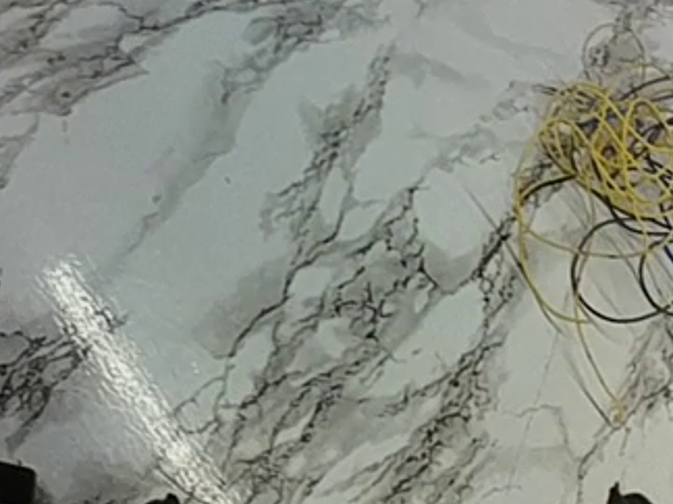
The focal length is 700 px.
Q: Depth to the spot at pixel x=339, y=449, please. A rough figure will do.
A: 11 in
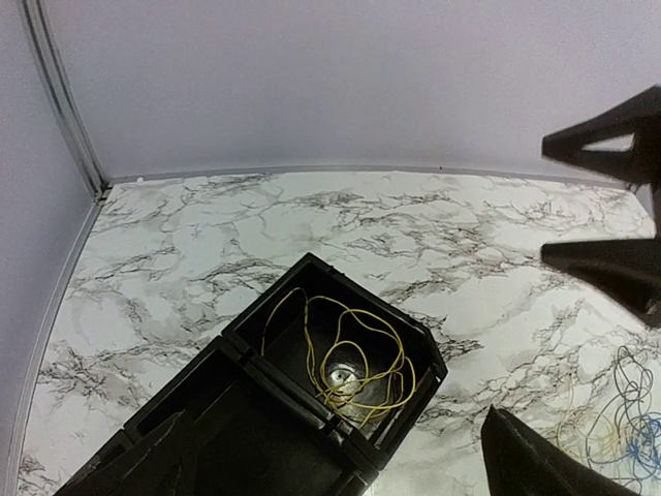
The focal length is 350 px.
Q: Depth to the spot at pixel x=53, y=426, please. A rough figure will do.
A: 11 in
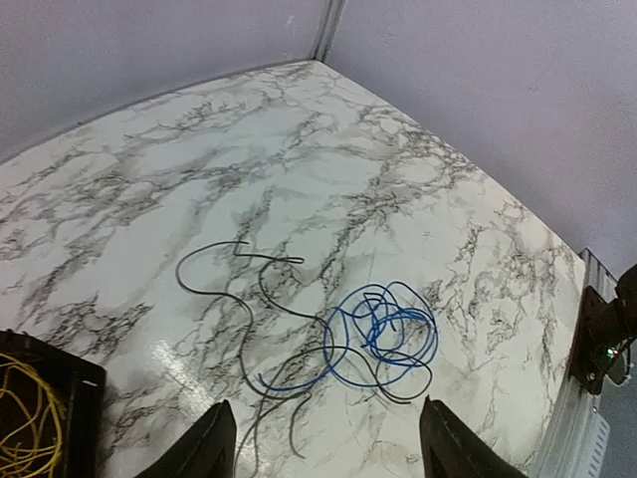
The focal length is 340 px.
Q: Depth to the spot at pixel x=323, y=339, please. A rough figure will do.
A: 12 in
